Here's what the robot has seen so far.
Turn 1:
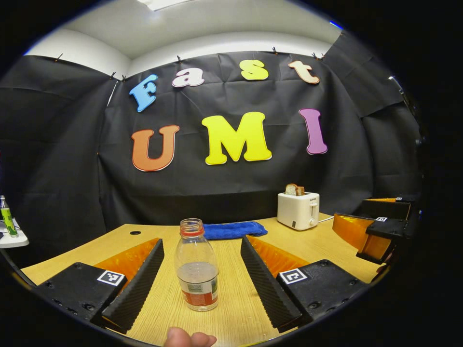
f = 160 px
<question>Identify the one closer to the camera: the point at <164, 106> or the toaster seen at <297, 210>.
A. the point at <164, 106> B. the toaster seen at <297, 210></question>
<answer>B</answer>
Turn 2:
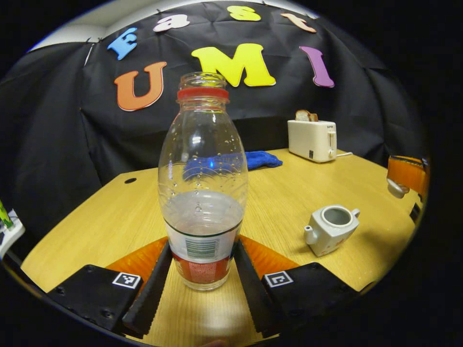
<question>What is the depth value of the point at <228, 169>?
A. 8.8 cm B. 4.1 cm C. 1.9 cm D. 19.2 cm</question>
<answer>A</answer>
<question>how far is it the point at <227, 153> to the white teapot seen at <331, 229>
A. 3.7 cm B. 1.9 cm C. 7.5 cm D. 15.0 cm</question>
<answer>D</answer>
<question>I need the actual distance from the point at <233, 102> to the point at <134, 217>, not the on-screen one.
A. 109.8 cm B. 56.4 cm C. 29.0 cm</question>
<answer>B</answer>
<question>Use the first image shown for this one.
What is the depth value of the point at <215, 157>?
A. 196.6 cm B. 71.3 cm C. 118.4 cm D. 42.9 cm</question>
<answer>B</answer>
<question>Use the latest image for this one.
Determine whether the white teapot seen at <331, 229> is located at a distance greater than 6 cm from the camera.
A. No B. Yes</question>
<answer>B</answer>
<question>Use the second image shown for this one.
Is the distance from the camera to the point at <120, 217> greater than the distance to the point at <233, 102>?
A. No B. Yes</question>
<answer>A</answer>
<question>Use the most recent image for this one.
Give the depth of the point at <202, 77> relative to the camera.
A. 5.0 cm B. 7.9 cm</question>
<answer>B</answer>
